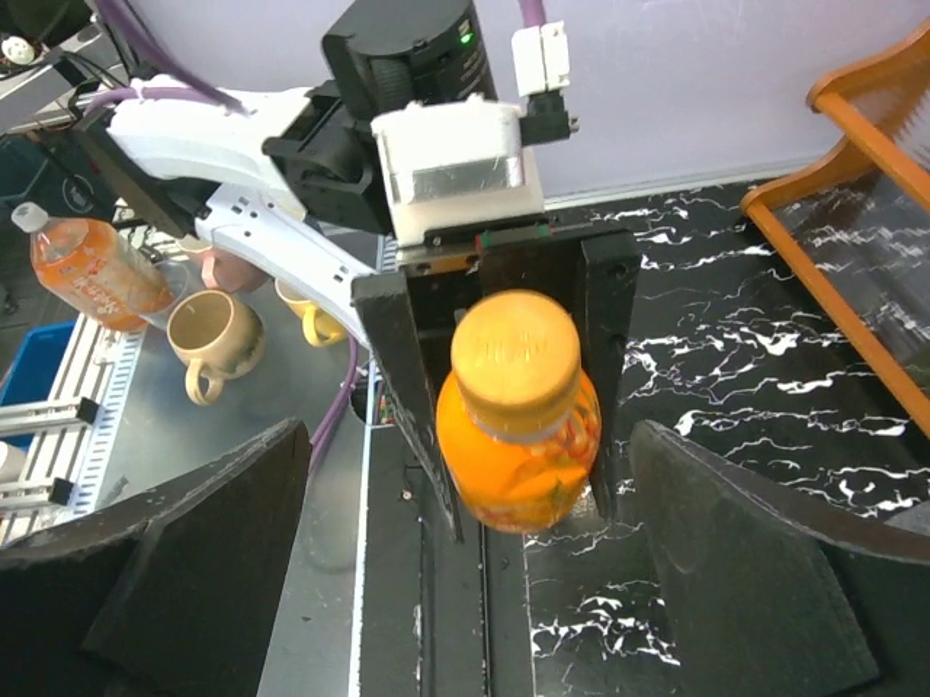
> Where in 3D space is the orange bottle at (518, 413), relative to the camera? Use the camera axes x right, y down, z forward and give the answer in meters.
0.014, 0.017, 0.167
